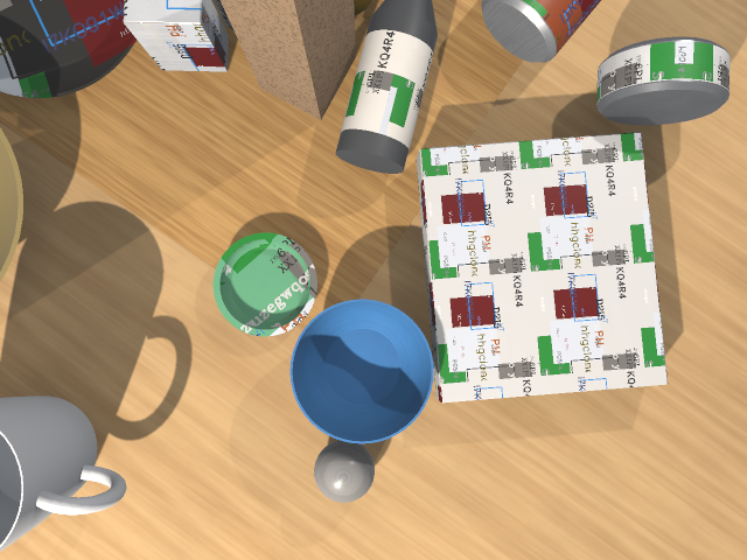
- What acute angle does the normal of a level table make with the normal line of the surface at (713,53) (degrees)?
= 24
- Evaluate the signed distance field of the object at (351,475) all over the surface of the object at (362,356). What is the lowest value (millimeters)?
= 9
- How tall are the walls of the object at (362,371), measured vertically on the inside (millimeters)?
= 45
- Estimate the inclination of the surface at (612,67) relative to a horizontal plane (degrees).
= 71
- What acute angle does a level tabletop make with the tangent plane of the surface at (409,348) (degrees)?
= 57
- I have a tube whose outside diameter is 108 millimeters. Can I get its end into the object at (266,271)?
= no
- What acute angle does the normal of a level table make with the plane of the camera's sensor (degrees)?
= 86
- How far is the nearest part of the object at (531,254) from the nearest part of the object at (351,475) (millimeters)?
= 62
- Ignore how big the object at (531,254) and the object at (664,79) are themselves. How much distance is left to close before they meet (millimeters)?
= 15
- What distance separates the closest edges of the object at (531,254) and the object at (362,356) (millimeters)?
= 6
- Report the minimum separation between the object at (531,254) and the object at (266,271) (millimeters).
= 80
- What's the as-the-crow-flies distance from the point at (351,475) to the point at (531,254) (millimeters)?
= 196
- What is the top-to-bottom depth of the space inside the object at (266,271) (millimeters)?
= 12
